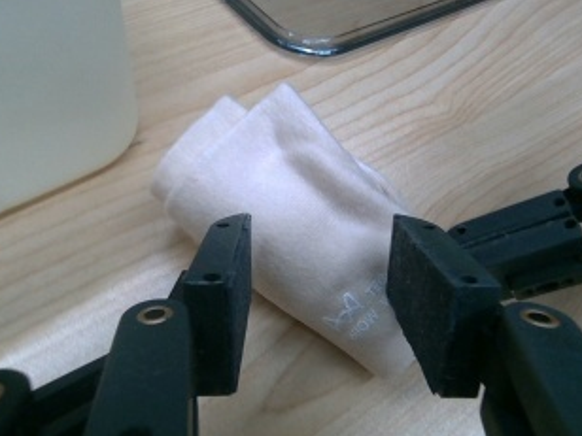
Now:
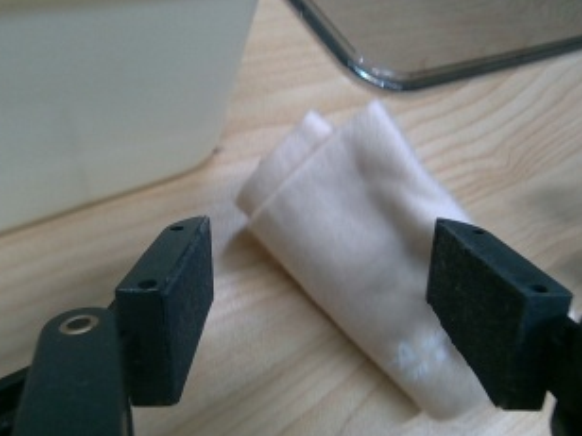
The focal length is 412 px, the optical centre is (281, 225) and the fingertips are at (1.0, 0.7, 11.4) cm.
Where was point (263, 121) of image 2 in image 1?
[187, 107]
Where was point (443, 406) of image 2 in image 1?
[377, 364]
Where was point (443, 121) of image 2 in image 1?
[378, 78]
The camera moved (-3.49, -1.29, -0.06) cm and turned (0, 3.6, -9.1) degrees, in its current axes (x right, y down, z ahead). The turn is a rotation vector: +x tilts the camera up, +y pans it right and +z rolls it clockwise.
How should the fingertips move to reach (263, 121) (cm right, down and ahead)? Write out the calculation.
Same point in image 1: (187, 107)
Lens distortion: small
Without the rotation = (187, 107) rotated by (0, -3.6, 9.1) degrees = (180, 90)
Shift in x = 180 − 263 = -83 px
Pixels from centre = 180 − 281 = -101 px
Depth = (focal length × move right − pixels from centre × move ahead) / shift = (412 × (-3.49) − (-101) × (-0.06)) / (-83) = (-1437.88 − 6.06) / (-83) = -1443.94 / (-83) = 17.4 cm
Right of the camera = (x − centre x) × depth / focal length = (263 − 281) × 17.4 / 412 = -0.8 cm
Down from the camera = (y − centre y) × depth / focal length = (121 − 225) × 17.4 / 412 = -4.4 cm
From the fingertips = (right, down, depth) − fingertips = (-0.8, -4.4, 17.4) − (1.0, 0.7, 11.4) = (-1.8, -5.1, 6.0) cm
Is that point where the fingertips would close? no
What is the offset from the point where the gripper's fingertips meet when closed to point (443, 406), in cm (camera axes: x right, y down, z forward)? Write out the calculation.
Same point in image 1: (377, 364)
Lens distortion: small
Without the rotation = (377, 364) rotated by (0, -3.6, 9.1) degrees = (327, 374)
Shift in x = 327 − 443 = -116 px
Pixels from centre = 327 − 281 = 46 px
Depth = (focal length × move right − pixels from centre × move ahead) / shift = (412 × (-3.49) − 46 × (-0.06)) / (-116) = (-1437.88 − (-2.76)) / (-116) = -1435.12 / (-116) = 12.4 cm
Right of the camera = (x − centre x) × depth / focal length = (443 − 281) × 12.4 / 412 = 4.9 cm
Down from the camera = (y − centre y) × depth / focal length = (406 − 225) × 12.4 / 412 = 5.4 cm
From the fingertips = (right, down, depth) − fingertips = (4.9, 5.4, 12.4) − (1.0, 0.7, 11.4) = (3.9, 4.7, 1.0) cm
Is that point where the fingertips would close? no
